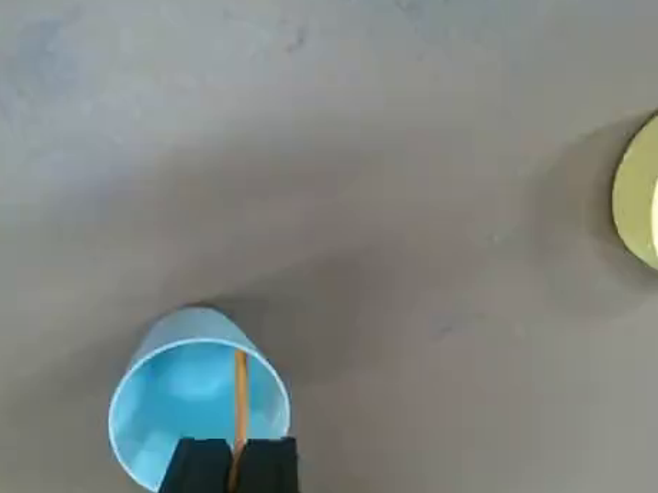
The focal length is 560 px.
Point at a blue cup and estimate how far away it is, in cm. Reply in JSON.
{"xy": [175, 390], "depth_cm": 30.9}
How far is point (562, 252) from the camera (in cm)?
32.7
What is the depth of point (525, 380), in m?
0.349
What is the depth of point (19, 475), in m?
0.317
